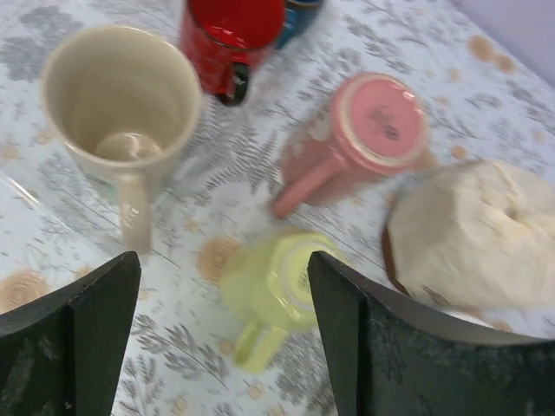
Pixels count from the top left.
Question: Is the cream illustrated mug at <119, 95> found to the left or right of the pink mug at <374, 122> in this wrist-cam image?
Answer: Left

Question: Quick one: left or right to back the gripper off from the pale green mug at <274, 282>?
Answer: Left

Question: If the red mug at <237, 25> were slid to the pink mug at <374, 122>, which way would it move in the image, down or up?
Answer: Down

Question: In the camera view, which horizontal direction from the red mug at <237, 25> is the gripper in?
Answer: Left

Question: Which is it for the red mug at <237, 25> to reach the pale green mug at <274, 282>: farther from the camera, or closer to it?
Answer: Closer

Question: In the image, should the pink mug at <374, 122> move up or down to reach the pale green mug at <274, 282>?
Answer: Down

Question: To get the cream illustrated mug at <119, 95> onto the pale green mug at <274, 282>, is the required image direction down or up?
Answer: Down

